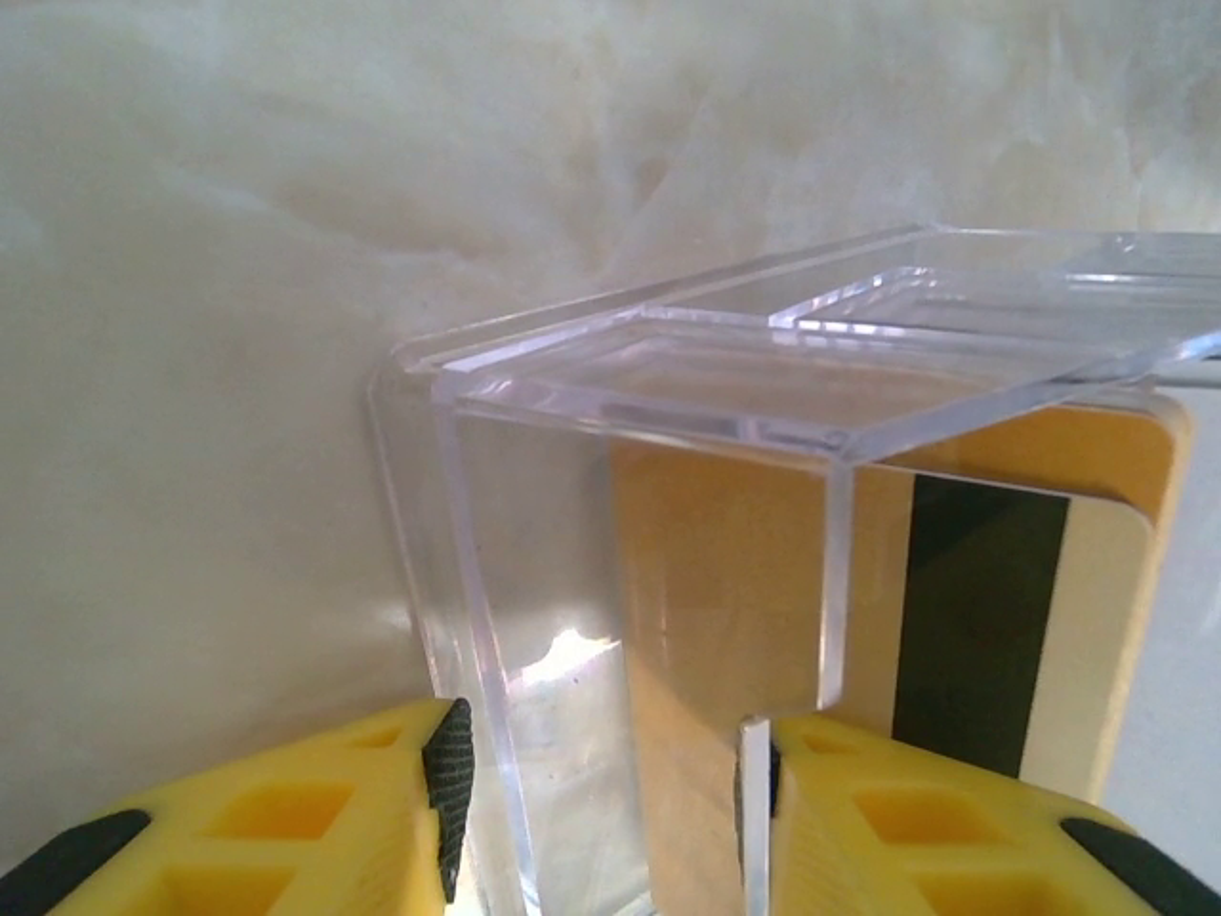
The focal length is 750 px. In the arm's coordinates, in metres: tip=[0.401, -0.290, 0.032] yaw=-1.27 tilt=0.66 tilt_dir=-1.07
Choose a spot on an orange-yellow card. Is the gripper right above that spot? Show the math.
Orange-yellow card: pixel (725, 573)
Where the gripper would land: (546, 687)
Error right in the picture ≈ 0.006 m
Error up in the picture ≈ 0.026 m
Picture right, in the arm's axes = (cos(yaw), sin(yaw)) = (cos(-1.27), sin(-1.27)) = (0.296, -0.955)
Picture up, in the arm's axes = (-sin(yaw), cos(yaw)) = (0.955, 0.296)
Move = error right · picture right + error up · picture up = 0.006 · (0.296, -0.955) + 0.026 · (0.955, 0.296) = (0.027, 0.002) m
New position = tip + move = (0.401, -0.290) + (0.027, 0.002) = (0.428, -0.288) m
Distance to move = √(0.027² + 0.002²) = 0.027 m
Lined up (within 0.02 m)? 0.027 ≥ 0.02, so no
